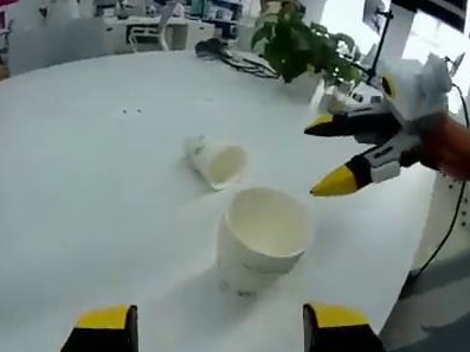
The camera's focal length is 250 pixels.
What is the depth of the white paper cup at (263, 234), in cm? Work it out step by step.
Physical size ≈ 10.0 cm
Edge pixels: (242, 294), (279, 191)
Size in pixels = sqrt((279 - 242)^2 + (294 - 191)^2) = 109 px
Distance = focal length * physical size / size in pixels = 250 * 10.0 / 109 = 22.9 cm
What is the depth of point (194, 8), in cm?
356.7
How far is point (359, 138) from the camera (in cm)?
29.6
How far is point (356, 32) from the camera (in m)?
4.105
